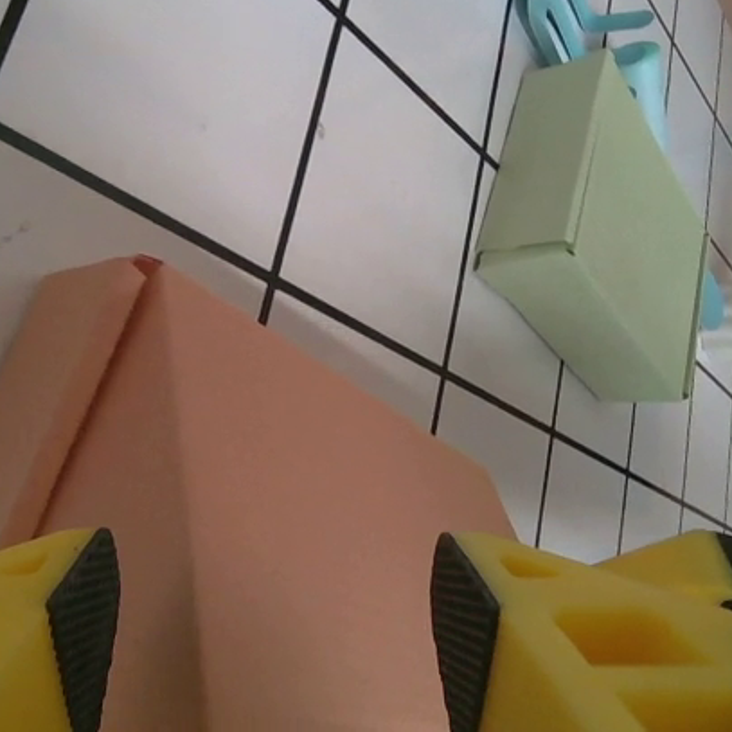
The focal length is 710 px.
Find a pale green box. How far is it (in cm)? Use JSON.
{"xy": [594, 245], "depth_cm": 28.9}
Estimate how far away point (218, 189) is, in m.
0.209
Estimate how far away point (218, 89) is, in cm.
21.0
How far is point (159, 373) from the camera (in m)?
0.137
